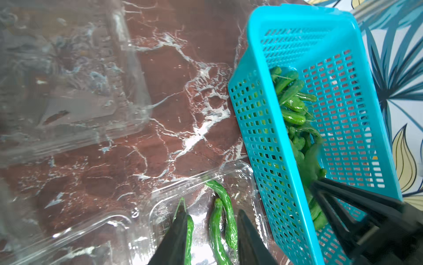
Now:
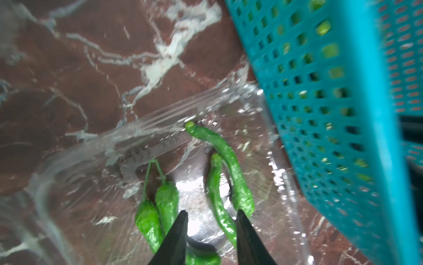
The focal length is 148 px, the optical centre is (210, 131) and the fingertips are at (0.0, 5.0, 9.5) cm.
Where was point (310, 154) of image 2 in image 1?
[276, 206]
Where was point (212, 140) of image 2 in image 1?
[218, 189]
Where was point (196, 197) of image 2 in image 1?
[201, 230]
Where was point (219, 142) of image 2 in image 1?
[222, 191]
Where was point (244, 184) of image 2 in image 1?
[235, 223]
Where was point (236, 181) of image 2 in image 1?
[229, 220]
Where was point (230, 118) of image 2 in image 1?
[229, 176]
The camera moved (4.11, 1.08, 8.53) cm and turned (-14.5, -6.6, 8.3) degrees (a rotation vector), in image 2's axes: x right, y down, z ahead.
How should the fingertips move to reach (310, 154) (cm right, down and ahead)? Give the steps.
In image 1: (276, 206)
Lens distortion: small
Corrected for the turn = (276, 206) rotated by (14.5, 6.6, -8.3) degrees = (299, 156)
Disparity in x = 299 - 310 = -11 px
Pixels from centre = 299 - 210 = 89 px
Depth = (focal length * move right - pixels from centre * move ahead) / disparity = (148 * 4.11 - 89 * 8.53) / (-11) = (608.28 - 759.17) / (-11) = -150.89 / (-11) = 13.7 cm
Right of the camera ~ 9.2 cm
Down from the camera ~ 1.9 cm
From the fingertips = (right, down, depth) - fingertips = (9.2, 1.9, 13.7) - (0.0, 5.0, 9.5) = (9.2, -3.1, 4.2) cm
Between the fingers? no
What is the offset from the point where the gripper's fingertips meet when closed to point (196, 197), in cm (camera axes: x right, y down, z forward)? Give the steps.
In image 1: (201, 230)
Lens distortion: small
Corrected for the turn = (201, 230) rotated by (14.5, 6.6, -8.3) degrees = (228, 182)
Disparity in x = 228 - 196 = 32 px
Pixels from centre = 228 - 210 = 18 px
Depth = (focal length * move right - pixels from centre * move ahead) / disparity = (148 * 4.11 - 18 * 8.53) / 32 = (608.28 - 153.54) / 32 = 454.74 / 32 = 14.2 cm
Right of the camera ~ -1.4 cm
Down from the camera ~ 5.9 cm
From the fingertips = (right, down, depth) - fingertips = (-1.4, 5.9, 14.2) - (0.0, 5.0, 9.5) = (-1.4, 0.9, 4.7) cm
Between the fingers? no
